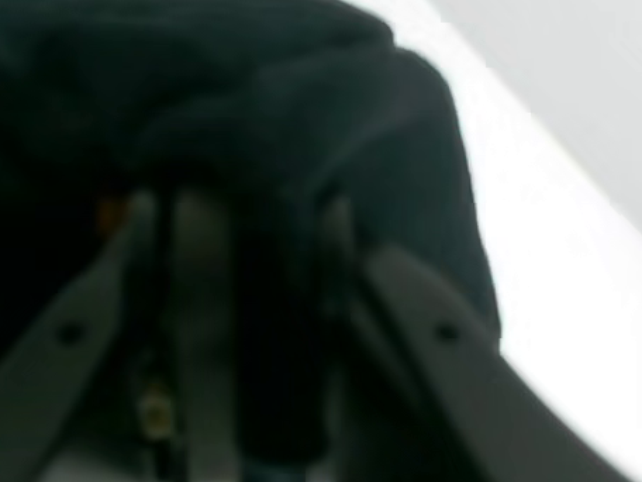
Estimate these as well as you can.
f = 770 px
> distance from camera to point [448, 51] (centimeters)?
48.4 centimeters.
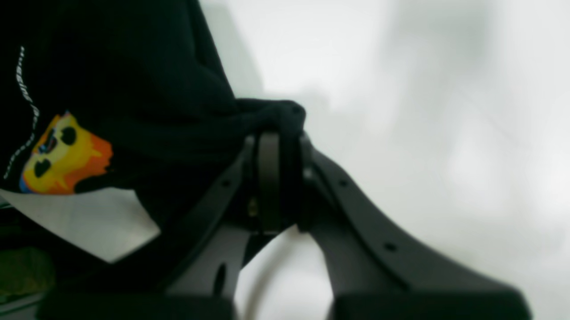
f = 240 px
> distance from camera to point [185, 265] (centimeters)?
5.4 centimeters.
